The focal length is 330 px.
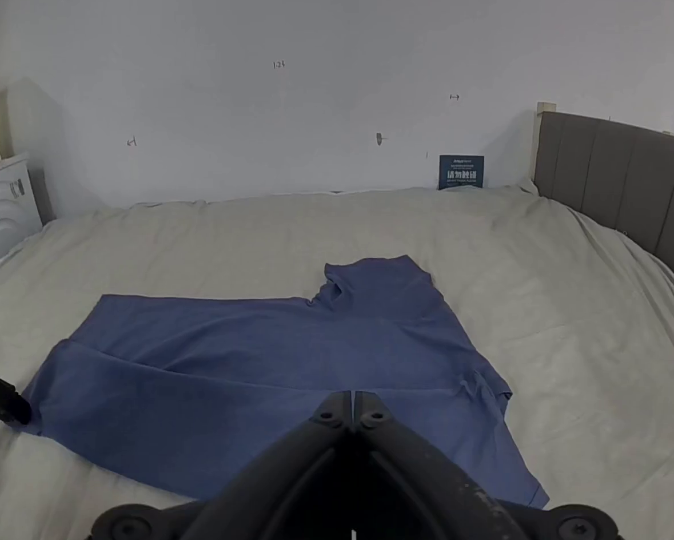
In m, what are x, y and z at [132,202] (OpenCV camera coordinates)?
(-0.876, -0.274, 1.198)

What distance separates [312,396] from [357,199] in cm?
73.6

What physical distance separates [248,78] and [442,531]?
1.211 metres

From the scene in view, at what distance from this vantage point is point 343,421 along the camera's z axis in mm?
89

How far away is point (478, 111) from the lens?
996mm

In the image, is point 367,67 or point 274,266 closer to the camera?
point 274,266

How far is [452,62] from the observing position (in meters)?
0.920

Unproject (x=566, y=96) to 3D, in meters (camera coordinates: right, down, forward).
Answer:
(0.882, -0.669, 0.924)

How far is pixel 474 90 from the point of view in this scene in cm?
96.1

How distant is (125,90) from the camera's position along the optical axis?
3.187ft

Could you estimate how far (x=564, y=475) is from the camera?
0.227 m

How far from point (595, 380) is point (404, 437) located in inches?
15.68

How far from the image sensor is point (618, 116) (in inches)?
36.34

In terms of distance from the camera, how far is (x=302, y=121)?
1045 mm

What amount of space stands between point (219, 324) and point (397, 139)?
2.927 ft

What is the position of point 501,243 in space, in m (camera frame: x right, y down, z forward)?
(0.355, -0.054, 0.642)

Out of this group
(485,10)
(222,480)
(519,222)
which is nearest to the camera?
(222,480)

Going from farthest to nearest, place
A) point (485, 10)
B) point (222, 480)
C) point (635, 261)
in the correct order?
point (485, 10)
point (635, 261)
point (222, 480)

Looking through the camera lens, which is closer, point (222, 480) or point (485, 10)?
point (222, 480)

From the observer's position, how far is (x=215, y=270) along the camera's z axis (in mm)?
628

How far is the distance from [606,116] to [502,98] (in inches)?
20.62

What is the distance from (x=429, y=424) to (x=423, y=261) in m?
0.349

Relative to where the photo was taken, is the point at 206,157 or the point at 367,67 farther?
the point at 206,157
